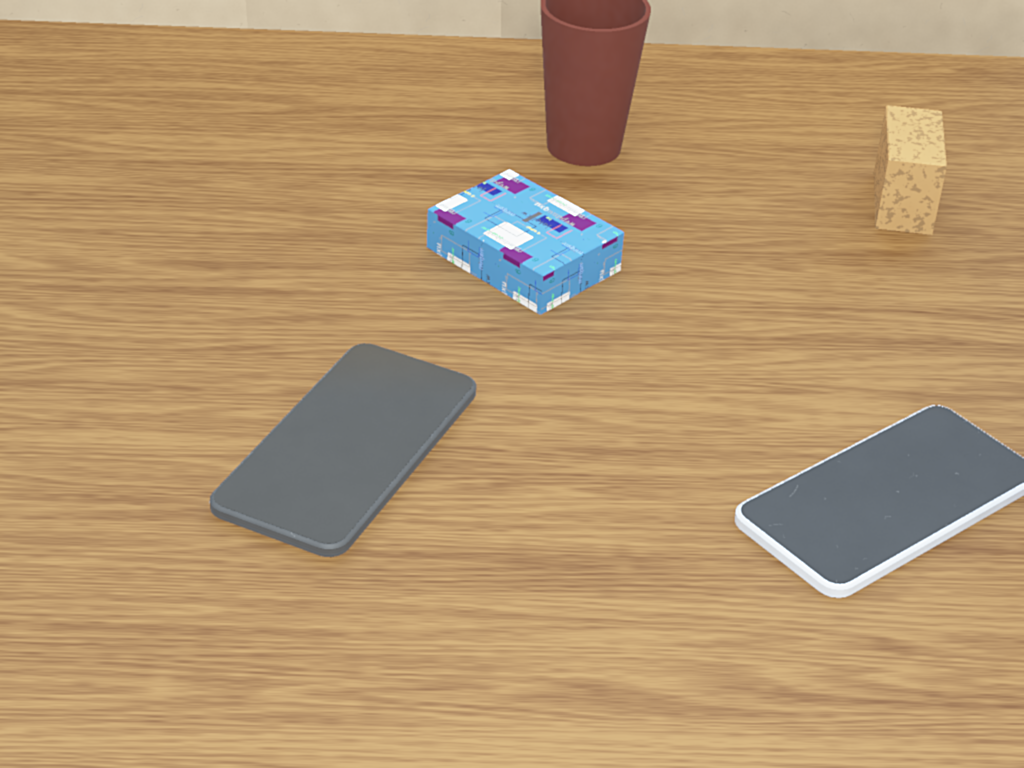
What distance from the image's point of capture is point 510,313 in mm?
1102

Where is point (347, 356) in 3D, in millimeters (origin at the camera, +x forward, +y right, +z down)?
(1049, -87, -15)

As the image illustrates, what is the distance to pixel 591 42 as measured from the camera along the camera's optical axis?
1.173 metres

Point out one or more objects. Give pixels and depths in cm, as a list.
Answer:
- cup (590, 75): 118.8 cm

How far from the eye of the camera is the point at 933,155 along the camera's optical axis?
1.169m

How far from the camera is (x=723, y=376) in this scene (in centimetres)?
106.6

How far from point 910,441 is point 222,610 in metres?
0.361

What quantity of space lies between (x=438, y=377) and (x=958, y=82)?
503 mm

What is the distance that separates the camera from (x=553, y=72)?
3.939 feet

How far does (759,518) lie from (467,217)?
273 millimetres

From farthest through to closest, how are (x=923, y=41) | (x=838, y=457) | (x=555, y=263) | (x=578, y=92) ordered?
(x=923, y=41) → (x=578, y=92) → (x=555, y=263) → (x=838, y=457)

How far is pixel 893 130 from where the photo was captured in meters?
1.190

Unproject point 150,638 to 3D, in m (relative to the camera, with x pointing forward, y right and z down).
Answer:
(0.886, -0.161, 0.113)

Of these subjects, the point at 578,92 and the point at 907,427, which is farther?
the point at 578,92

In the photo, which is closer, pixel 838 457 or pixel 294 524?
pixel 294 524

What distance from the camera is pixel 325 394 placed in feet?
3.352

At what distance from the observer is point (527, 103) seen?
129.4 centimetres

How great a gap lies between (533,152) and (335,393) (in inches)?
11.30
